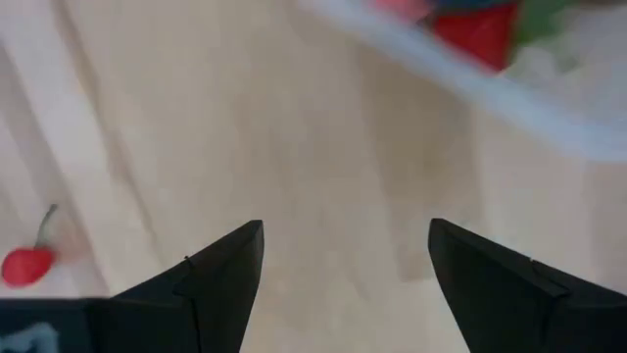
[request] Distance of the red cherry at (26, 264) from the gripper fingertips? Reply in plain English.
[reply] My estimate: 8.3 inches.
